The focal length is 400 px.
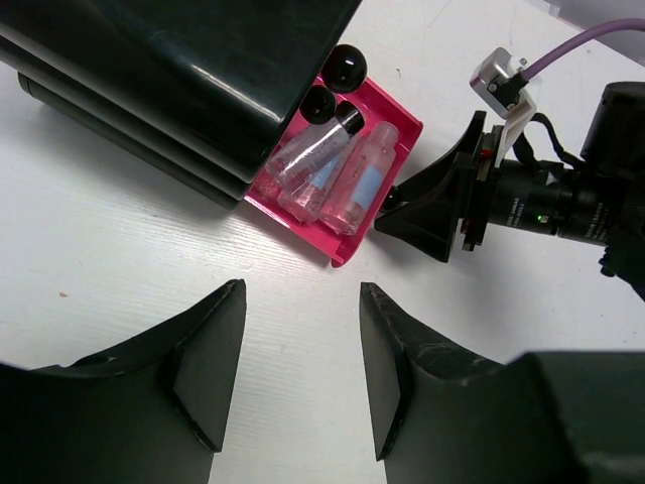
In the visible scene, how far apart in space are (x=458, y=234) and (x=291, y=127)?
20.8 centimetres

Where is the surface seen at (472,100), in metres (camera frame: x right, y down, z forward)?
(0.190, -0.175, 0.474)

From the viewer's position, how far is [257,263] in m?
0.39

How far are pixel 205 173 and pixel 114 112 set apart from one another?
6.9cm

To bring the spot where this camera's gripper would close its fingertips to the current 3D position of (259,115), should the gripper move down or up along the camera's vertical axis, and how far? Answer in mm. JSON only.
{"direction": "up", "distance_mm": 89}

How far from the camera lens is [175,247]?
14.33 inches

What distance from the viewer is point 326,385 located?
396 mm

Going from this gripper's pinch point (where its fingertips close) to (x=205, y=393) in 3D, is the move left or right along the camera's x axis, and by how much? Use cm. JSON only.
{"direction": "left", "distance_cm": 2.2}

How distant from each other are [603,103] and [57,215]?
433mm

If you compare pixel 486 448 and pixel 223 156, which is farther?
pixel 223 156

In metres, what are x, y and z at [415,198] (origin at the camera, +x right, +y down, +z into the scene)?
(0.103, -0.049, 0.406)

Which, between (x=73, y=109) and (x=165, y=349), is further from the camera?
(x=73, y=109)

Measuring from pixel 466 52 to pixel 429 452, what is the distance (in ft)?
1.71

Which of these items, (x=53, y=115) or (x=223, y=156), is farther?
(x=53, y=115)

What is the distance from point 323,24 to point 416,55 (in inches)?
10.65

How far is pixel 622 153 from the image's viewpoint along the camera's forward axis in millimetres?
264

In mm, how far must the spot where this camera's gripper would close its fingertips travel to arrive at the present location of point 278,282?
243

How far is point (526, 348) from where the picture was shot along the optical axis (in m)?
0.47

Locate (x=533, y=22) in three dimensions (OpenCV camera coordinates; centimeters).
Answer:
(28.6, -29.2, 51.2)

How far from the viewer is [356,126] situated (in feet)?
1.11

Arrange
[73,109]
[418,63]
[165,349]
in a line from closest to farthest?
[165,349]
[73,109]
[418,63]

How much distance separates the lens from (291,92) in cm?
22.2

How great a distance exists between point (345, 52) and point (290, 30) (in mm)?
45

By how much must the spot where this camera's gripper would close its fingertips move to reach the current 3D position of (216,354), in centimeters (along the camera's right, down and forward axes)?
(-2.2, 1.3, -4.2)

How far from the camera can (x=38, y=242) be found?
1.089ft

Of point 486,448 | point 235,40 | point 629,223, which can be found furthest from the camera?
point 629,223

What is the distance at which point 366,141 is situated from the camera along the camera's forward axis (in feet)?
1.26
